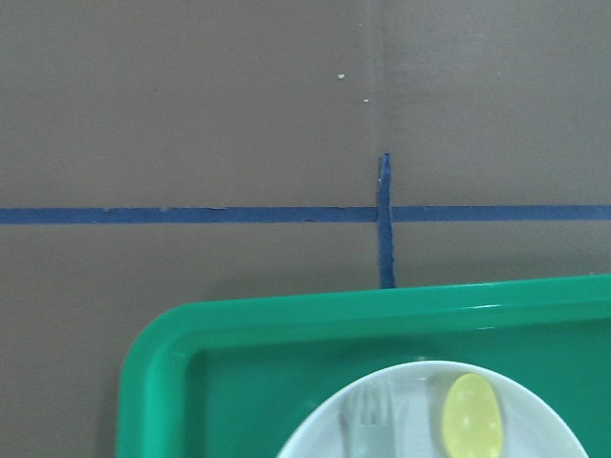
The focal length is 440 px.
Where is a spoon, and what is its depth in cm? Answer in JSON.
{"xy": [472, 428], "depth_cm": 23.5}
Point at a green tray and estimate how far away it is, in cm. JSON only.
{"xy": [221, 379], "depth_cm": 24.4}
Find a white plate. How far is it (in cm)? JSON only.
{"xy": [537, 433], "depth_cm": 24.0}
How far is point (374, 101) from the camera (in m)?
0.289
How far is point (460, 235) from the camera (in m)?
0.278
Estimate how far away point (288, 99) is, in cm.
28.6
